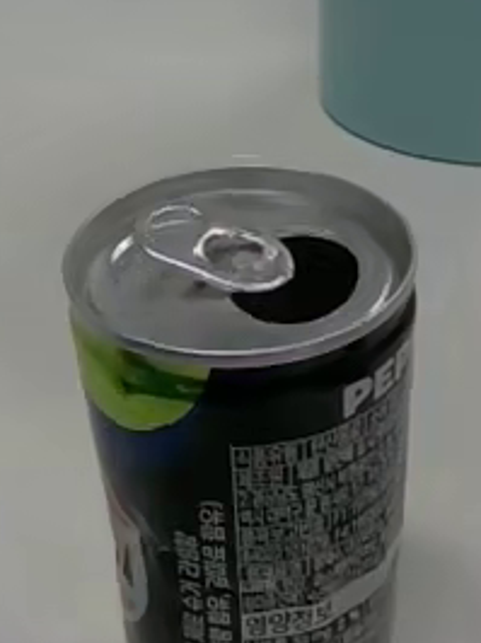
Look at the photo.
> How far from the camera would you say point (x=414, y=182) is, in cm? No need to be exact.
That's 37 centimetres.
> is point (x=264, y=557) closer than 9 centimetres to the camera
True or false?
false
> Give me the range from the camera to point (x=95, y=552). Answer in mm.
The depth is 229 millimetres.
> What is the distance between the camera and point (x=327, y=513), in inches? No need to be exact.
About 6 inches.
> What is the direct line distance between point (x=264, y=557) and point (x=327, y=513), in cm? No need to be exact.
My estimate is 1 centimetre.
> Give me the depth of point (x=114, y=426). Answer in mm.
I'd say 137 millimetres.
